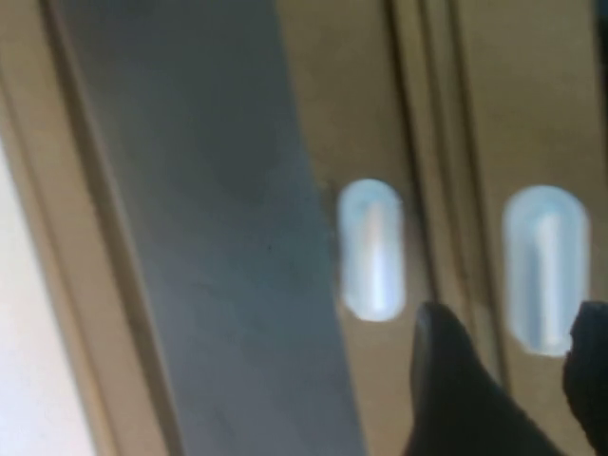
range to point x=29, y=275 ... 8.0 inches
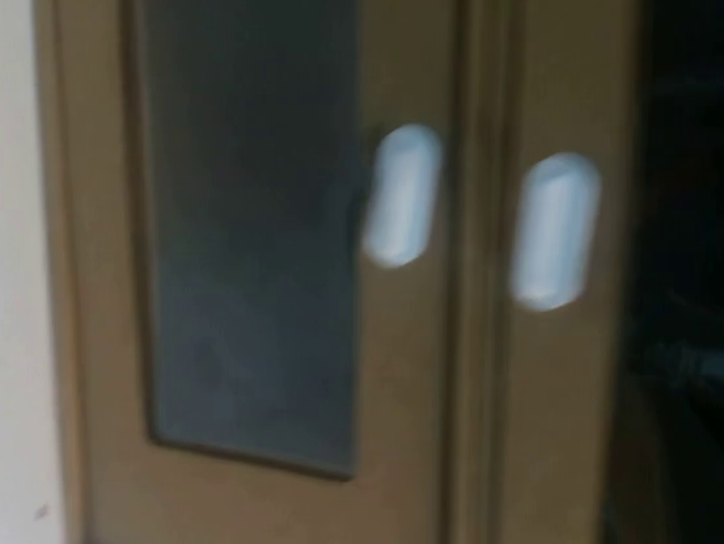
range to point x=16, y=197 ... 9.8 inches
